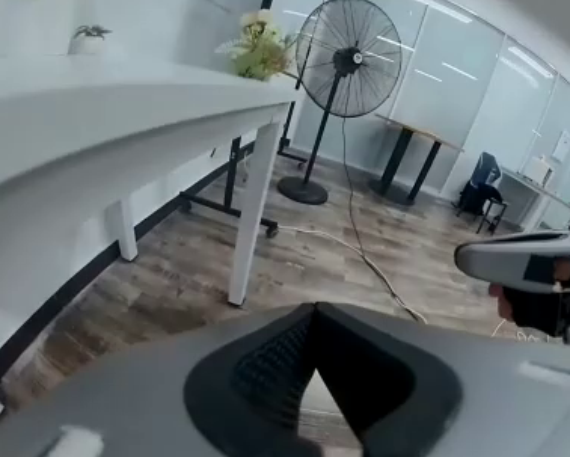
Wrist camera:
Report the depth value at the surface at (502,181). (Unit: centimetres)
about 244 cm
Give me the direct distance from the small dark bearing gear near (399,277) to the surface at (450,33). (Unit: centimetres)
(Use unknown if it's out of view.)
unknown
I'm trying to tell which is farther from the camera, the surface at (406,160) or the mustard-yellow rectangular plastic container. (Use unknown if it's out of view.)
unknown
